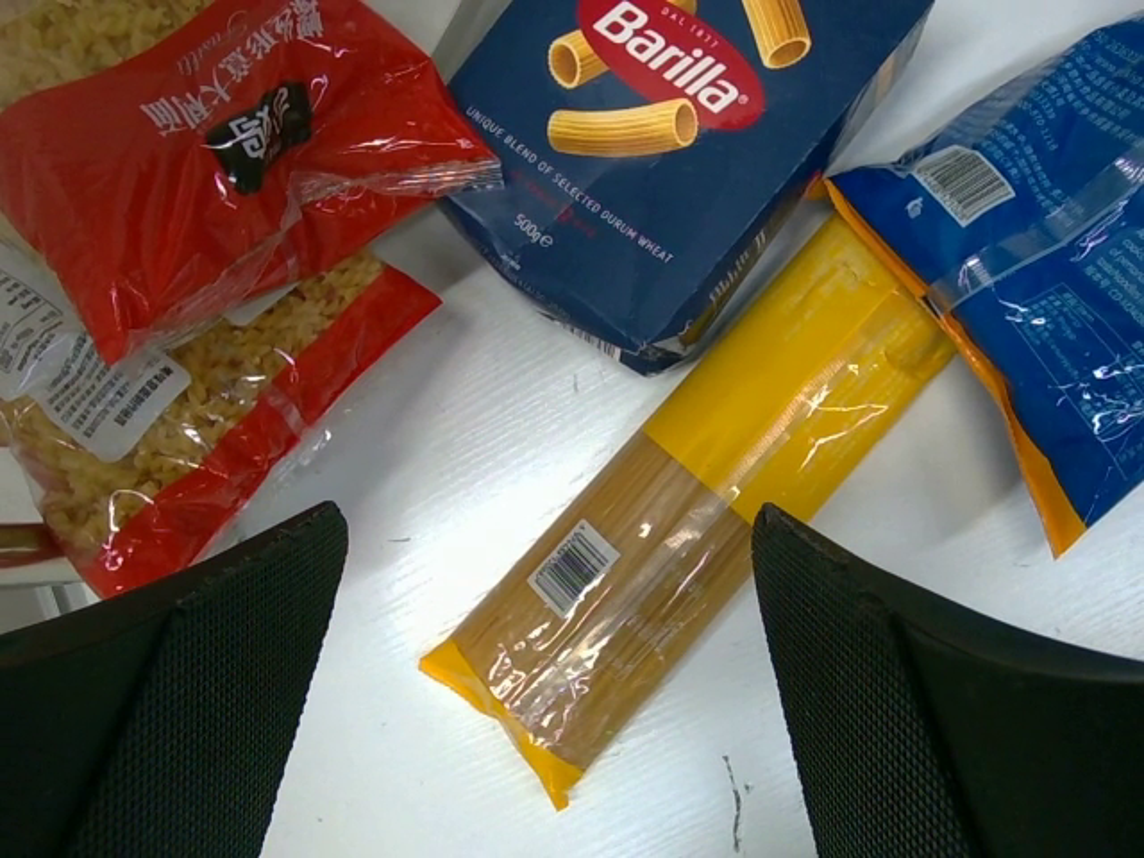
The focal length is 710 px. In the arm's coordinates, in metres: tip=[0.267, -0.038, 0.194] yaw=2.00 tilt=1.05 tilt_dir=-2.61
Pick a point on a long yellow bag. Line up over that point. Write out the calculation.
Long yellow bag: at (601, 608)
Where the gripper would land: (625, 533)
Gap right in the picture ≈ -0.010 m
Gap up in the picture ≈ -0.032 m
Picture right, in the arm's axes = (cos(yaw), sin(yaw)) = (cos(2.00), sin(2.00)) = (-0.416, 0.909)
Picture up, in the arm's axes = (-sin(yaw), cos(yaw)) = (-0.909, -0.416)
Move = gap right × picture right + gap up × picture up = -0.010 × (-0.416, 0.909) + (-0.032) × (-0.909, -0.416) = (0.033, 0.004) m
New position = tip + move = (0.267, -0.038) + (0.033, 0.004) = (0.300, -0.034) m
Length of the move = √(0.033² + 0.004²) = 0.033 m
Already lined up (within 0.02 m)? 0.033 ≥ 0.02, so no
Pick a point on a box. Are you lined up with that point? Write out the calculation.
Box: at (662, 133)
Where the gripper would land: (625, 533)
Gap right in the picture ≈ 0.020 m
Gap up in the picture ≈ 0.156 m
Picture right, in the arm's axes = (cos(yaw), sin(yaw)) = (cos(2.00), sin(2.00)) = (-0.416, 0.909)
Picture up, in the arm's axes = (-sin(yaw), cos(yaw)) = (-0.909, -0.416)
Move = gap right × picture right + gap up × picture up = 0.020 × (-0.416, 0.909) + 0.156 × (-0.909, -0.416) = (-0.150, -0.047) m
New position = tip + move = (0.267, -0.038) + (-0.150, -0.047) = (0.117, -0.085) m
Length of the move = √((-0.150)² + (-0.047)²) = 0.157 m
Lined up (within 0.02 m)? 0.157 ≥ 0.02, so no
